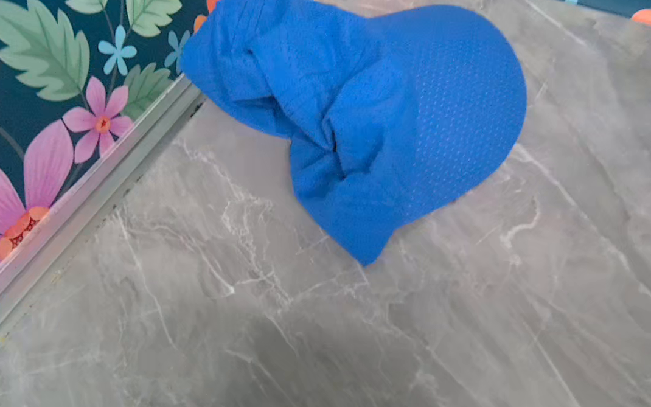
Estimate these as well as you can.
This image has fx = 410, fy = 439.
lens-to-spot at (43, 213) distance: 27 centimeters
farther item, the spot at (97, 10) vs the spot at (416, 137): The spot at (97, 10)
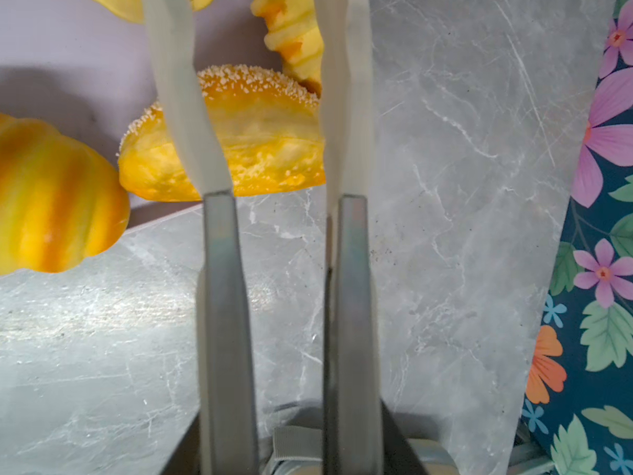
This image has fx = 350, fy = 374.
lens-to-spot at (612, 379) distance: 39 centimeters
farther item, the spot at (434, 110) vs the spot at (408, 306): The spot at (408, 306)
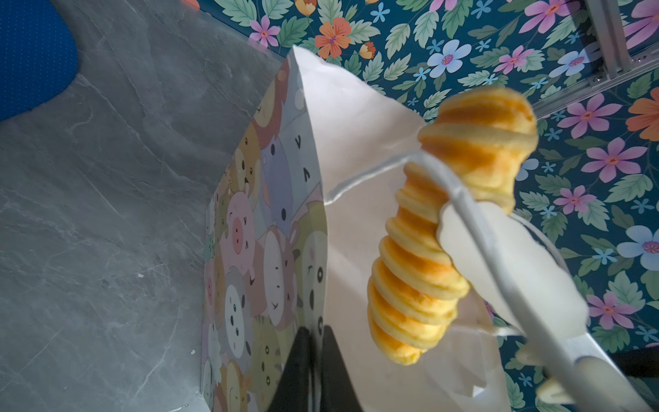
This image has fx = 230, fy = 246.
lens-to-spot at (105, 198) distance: 26 centimeters
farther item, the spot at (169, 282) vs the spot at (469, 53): The spot at (469, 53)
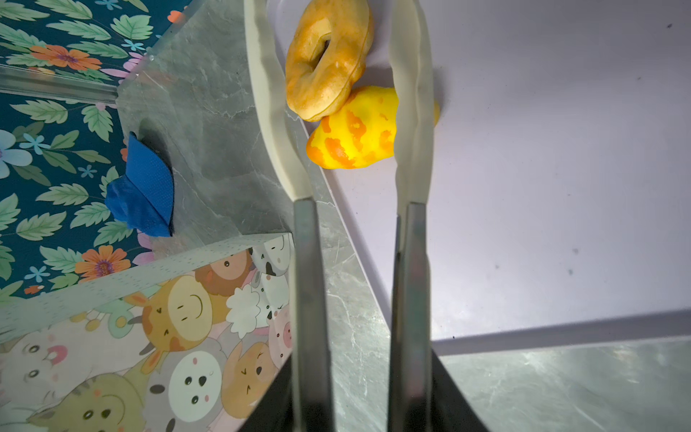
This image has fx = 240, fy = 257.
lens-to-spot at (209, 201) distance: 41 centimeters
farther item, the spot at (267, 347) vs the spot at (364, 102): The spot at (267, 347)
